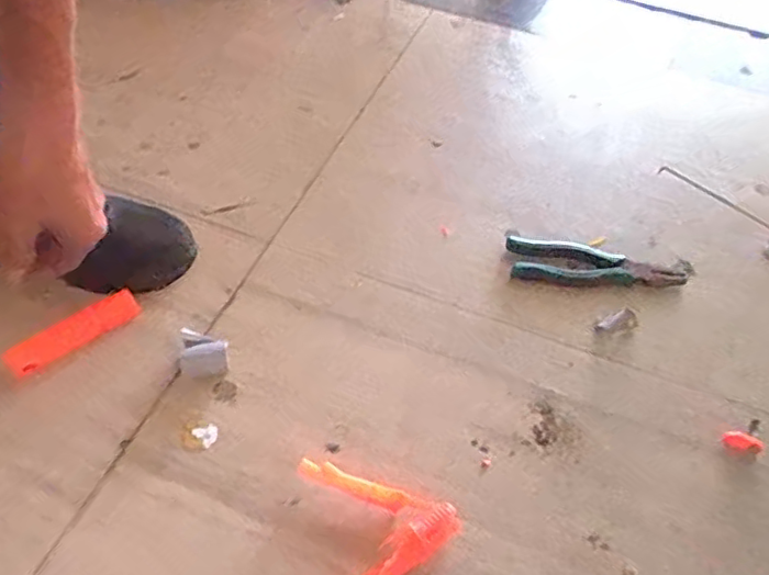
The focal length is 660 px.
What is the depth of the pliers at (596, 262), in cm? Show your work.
Edges: (508, 252), (688, 275)
Real size across the view ≈ 20.0 cm
Size in pixels = √((688 − 508)² + (275 − 252)²) = 181 px
Depth = focal length × real size ÷ size in pixels = 660 × 20.0 ÷ 181 = 72.9 cm
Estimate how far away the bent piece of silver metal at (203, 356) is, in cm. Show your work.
Edges: (178, 357), (228, 357)
Real size across the view ≈ 4.6 cm
Size in pixels = 228 − 178 = 50 px
Depth = focal length × real size ÷ size in pixels = 660 × 4.6 ÷ 50 = 60.7 cm
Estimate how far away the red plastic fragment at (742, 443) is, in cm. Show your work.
Edges: (721, 437), (764, 448)
Real size across the view ≈ 4.0 cm
Size in pixels = √((764 − 721)² + (448 − 437)²) = 44 px
Depth = focal length × real size ÷ size in pixels = 660 × 4.0 ÷ 44 = 60.0 cm
